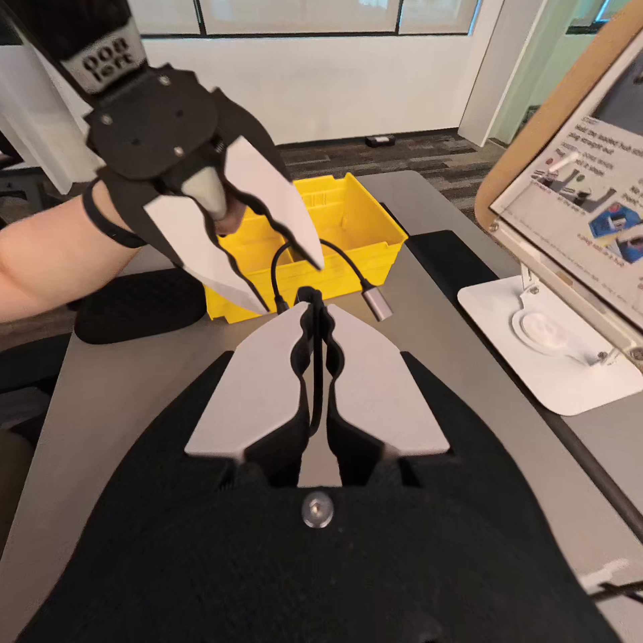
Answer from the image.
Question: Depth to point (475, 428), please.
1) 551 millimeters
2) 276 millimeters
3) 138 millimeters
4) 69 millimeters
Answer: 4

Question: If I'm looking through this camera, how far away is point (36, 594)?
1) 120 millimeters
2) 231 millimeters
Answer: 2

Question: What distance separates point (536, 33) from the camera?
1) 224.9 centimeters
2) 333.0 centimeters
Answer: 1

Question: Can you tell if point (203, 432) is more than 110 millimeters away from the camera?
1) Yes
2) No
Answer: 2

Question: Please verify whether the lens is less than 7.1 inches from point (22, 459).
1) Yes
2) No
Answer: 2

